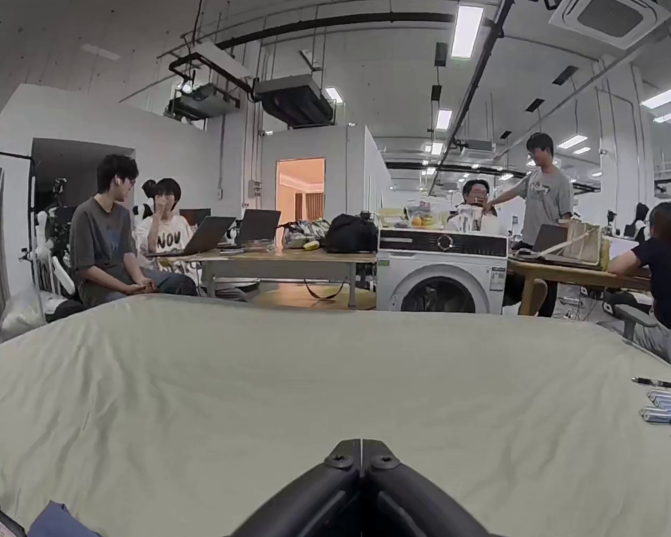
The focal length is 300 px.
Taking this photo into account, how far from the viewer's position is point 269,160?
638.6 cm

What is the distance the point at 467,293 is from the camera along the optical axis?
1.249 meters

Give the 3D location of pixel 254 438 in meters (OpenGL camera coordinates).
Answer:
(-0.112, -0.218, -0.342)

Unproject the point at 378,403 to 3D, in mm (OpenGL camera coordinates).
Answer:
(66, -209, -430)

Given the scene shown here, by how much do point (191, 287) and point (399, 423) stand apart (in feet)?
4.943

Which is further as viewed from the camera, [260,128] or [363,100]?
[363,100]

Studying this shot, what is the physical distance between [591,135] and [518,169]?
8.489 ft

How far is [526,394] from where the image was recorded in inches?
16.37

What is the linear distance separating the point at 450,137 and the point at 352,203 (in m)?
3.534

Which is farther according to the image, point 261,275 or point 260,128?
point 260,128

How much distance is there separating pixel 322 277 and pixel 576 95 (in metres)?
7.247

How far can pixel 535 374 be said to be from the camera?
0.486 m

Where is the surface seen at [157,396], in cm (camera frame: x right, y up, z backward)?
(-30.9, -20.5, -42.3)

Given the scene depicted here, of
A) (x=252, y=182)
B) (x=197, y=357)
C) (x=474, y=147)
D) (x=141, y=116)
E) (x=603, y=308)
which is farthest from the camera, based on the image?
(x=474, y=147)

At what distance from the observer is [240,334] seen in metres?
0.747

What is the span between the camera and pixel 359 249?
50.85 inches

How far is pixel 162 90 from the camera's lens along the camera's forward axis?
474.8cm

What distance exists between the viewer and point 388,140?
7699 mm

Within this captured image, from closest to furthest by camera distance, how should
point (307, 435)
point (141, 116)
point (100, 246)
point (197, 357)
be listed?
1. point (307, 435)
2. point (197, 357)
3. point (100, 246)
4. point (141, 116)

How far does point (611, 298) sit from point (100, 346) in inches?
186.92

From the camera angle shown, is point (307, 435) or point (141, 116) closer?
point (307, 435)

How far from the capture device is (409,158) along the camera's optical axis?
25.386ft

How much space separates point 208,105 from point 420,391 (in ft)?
20.878
